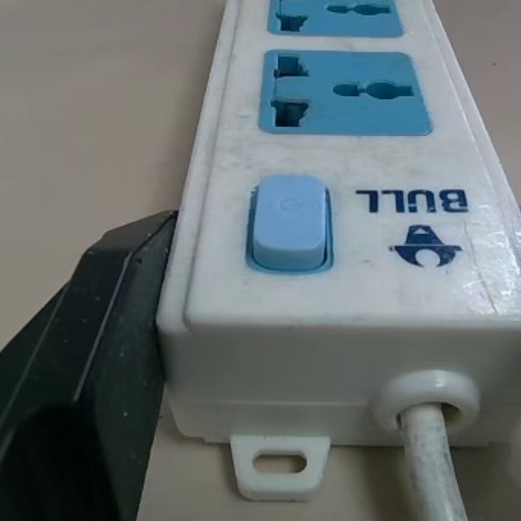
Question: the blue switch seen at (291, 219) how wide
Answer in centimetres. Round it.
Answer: around 1 centimetre

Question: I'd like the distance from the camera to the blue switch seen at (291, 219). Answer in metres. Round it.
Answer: around 0.09 metres

